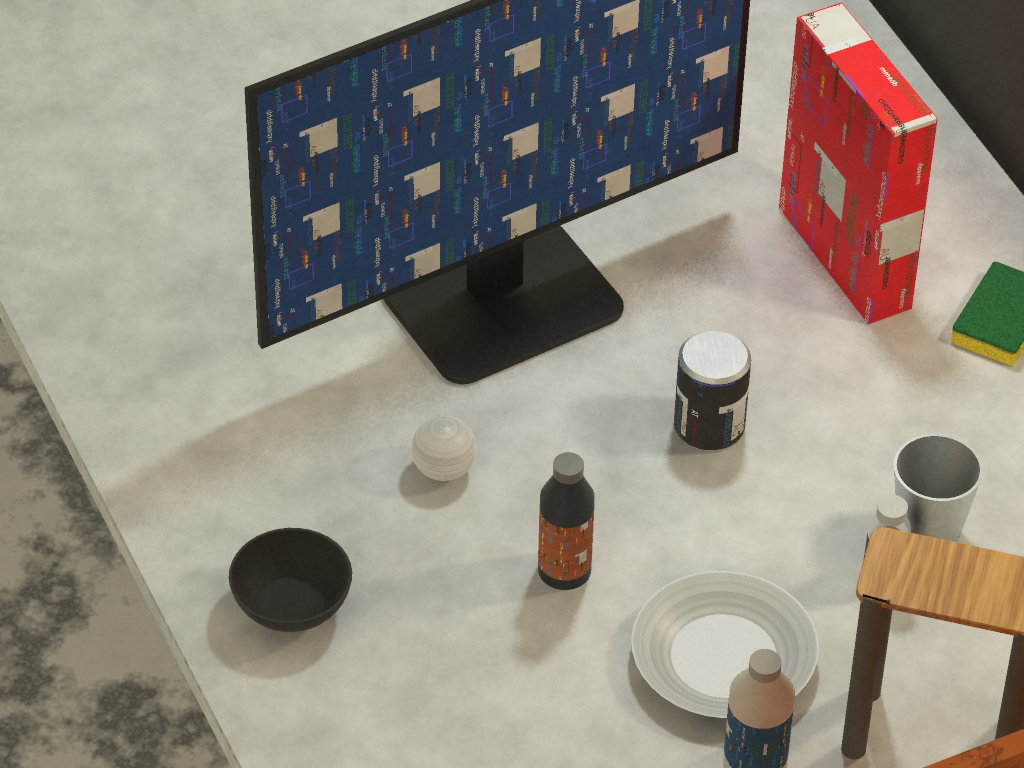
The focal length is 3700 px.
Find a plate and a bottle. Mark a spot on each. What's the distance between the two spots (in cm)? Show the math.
Plate: pixel (719, 637), depth ≈ 364.5 cm
Bottle: pixel (566, 525), depth ≈ 361.5 cm
Offset in the image plane ≈ 18.8 cm
Depth offset = 364.5 - 361.5 = 3.0 cm
Distance = √(offset in the image plane² + depth offset²) = √(18.8² + 3.0²) = 19.0 cm
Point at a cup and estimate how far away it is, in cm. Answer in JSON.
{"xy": [937, 483], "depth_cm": 373.5}
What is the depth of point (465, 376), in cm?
386.8
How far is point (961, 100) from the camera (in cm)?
419.8
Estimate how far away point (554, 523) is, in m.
3.618
